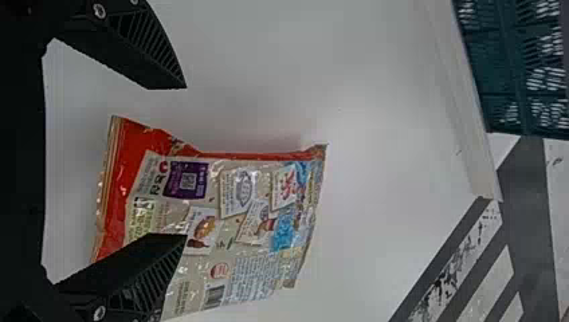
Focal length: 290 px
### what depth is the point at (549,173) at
294.5 centimetres

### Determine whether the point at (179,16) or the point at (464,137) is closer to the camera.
The point at (179,16)

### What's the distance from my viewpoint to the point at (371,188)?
40.8 centimetres

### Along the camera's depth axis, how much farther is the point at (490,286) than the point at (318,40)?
246.4 centimetres

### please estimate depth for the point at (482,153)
49.8 centimetres

